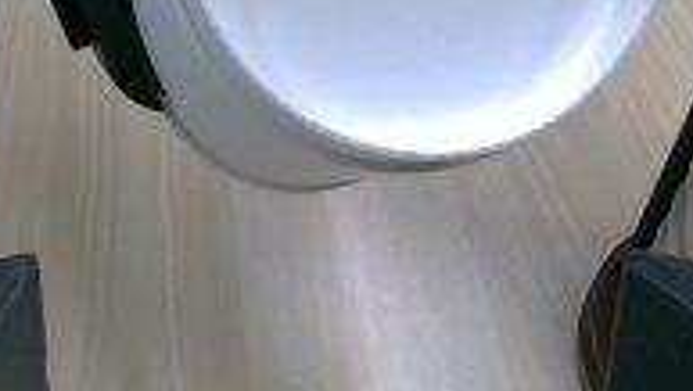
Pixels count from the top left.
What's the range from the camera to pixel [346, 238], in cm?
Around 27.9 centimeters
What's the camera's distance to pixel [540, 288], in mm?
Around 268 millimeters
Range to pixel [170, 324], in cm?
Around 25.1 centimeters
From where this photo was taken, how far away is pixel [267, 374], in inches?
Around 9.5 inches
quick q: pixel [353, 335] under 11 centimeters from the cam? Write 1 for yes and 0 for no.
0
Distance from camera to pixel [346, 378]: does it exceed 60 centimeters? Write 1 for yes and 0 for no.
0
